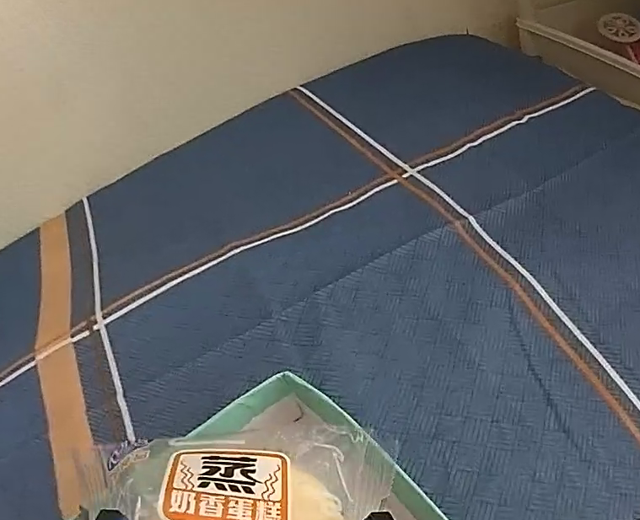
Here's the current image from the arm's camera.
Is the spot at pixel (20, 263) less than 0.67 m out from the lens? Answer yes or no.
=> Yes.
Of the spot at pixel (142, 247) and the spot at pixel (228, 362), which has the smaller depth?
=> The spot at pixel (228, 362).
What depth does the camera see the spot at pixel (16, 264) at, in meters?
=> Approximately 0.350 m.
